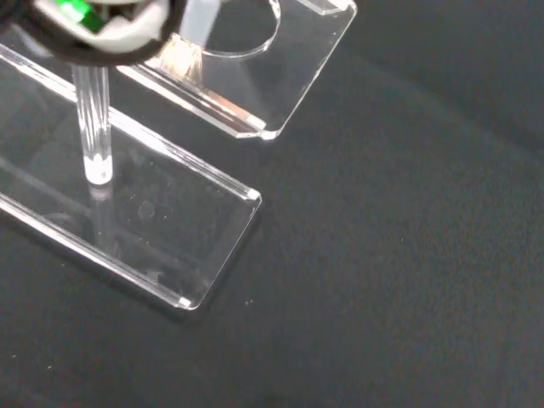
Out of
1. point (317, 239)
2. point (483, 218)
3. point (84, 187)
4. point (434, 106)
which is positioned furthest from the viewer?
point (434, 106)

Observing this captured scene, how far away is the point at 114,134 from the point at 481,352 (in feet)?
0.965

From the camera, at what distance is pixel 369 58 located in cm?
45.7

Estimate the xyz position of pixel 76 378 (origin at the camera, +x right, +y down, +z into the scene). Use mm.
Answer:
(-110, 97, 291)

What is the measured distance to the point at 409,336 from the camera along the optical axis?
1.157ft

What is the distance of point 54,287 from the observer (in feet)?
1.012

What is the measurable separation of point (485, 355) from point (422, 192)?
127 millimetres

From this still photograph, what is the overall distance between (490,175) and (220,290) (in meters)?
0.249

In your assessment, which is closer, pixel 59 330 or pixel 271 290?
pixel 59 330

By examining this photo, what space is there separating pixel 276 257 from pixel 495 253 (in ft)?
0.569

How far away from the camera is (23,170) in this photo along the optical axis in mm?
333

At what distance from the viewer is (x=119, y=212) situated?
33.7 cm

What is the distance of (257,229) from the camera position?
1.173 feet

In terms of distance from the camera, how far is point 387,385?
0.334 m

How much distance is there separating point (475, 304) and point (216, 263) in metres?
0.189

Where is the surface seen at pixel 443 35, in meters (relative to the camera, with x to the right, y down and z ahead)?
(0.159, -0.160, 0.494)

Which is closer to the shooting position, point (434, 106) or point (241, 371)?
point (241, 371)

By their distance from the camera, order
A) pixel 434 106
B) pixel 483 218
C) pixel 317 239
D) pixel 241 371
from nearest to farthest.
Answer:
pixel 241 371
pixel 317 239
pixel 483 218
pixel 434 106

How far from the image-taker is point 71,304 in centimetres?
30.7

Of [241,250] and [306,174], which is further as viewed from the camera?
[306,174]

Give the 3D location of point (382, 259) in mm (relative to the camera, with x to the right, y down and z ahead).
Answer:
(78, 39, 373)

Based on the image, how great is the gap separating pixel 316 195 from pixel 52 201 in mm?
179

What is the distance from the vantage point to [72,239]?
322mm
